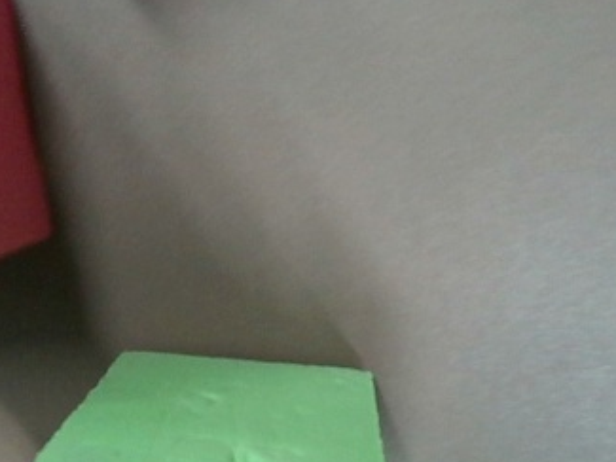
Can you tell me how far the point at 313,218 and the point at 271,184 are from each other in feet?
0.040

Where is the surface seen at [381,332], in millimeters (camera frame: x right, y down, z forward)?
(17, 24, 173)

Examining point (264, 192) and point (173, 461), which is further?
point (264, 192)

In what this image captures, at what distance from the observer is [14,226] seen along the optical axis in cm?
15.2

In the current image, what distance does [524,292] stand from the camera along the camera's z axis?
170 mm

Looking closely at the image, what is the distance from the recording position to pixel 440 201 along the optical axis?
0.168 metres

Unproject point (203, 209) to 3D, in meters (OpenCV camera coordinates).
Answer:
(-0.024, -0.005, 0.171)

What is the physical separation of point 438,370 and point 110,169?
9.0 cm

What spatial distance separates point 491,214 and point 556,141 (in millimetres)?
21

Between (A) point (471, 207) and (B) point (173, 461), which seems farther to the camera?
(A) point (471, 207)

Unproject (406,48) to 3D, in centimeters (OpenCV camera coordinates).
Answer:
(2.1, -3.9, 16.3)

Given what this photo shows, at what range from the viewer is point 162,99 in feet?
0.549

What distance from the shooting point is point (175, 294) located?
0.174m

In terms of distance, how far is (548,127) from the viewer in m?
0.165

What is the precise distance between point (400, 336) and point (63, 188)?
87 mm

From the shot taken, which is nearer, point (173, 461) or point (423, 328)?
point (173, 461)

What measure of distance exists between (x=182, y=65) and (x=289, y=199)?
3.8 centimetres

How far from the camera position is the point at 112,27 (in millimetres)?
165

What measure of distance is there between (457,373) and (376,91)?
0.223 feet

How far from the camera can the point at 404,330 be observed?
0.567 ft

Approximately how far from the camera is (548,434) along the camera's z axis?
0.175 meters
